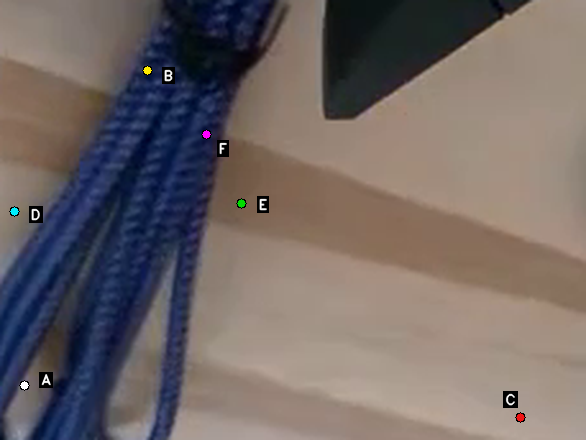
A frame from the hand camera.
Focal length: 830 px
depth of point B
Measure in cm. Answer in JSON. {"estimate_cm": 12.0}
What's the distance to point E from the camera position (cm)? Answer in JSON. {"estimate_cm": 14.0}
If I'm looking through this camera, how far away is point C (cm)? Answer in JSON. {"estimate_cm": 17.4}
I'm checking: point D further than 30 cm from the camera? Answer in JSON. {"estimate": false}
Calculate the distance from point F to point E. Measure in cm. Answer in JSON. {"estimate_cm": 1.9}
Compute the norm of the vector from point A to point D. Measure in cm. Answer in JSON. {"estimate_cm": 3.8}
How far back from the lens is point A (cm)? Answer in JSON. {"estimate_cm": 15.3}
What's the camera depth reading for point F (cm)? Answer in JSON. {"estimate_cm": 12.4}
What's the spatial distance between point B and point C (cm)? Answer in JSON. {"estimate_cm": 10.7}
